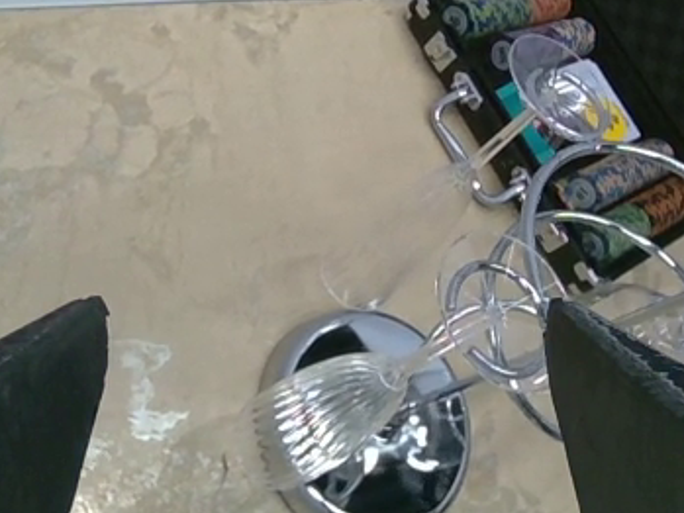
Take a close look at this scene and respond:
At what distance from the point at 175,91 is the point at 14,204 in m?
0.14

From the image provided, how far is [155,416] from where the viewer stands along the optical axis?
1.444 feet

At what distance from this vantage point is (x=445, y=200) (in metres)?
0.61

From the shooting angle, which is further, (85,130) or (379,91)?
(379,91)

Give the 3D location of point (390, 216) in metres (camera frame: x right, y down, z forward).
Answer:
(0.037, -0.031, 0.581)

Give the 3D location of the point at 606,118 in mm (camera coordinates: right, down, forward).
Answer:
(250, -131, 705)

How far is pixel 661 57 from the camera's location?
738 millimetres

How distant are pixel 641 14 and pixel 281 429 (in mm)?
558

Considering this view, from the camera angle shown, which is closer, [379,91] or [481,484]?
[481,484]

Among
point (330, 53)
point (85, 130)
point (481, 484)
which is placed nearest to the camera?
point (85, 130)

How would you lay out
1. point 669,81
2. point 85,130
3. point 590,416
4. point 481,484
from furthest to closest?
point 669,81
point 481,484
point 85,130
point 590,416

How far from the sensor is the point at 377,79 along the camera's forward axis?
2.072 ft

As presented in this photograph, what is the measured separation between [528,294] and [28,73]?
1.162 feet

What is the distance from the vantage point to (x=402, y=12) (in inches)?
26.84

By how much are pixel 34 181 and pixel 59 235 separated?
0.04 metres

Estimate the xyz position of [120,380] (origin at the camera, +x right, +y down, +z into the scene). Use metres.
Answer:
(-0.124, 0.069, 0.438)

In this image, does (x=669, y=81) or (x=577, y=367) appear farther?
(x=669, y=81)

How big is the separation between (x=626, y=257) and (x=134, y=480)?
43.4cm

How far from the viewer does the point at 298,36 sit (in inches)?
23.95

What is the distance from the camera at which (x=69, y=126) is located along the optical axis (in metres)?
0.48

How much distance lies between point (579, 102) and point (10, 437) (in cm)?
66.7

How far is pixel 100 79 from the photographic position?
506mm

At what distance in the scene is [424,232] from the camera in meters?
0.59
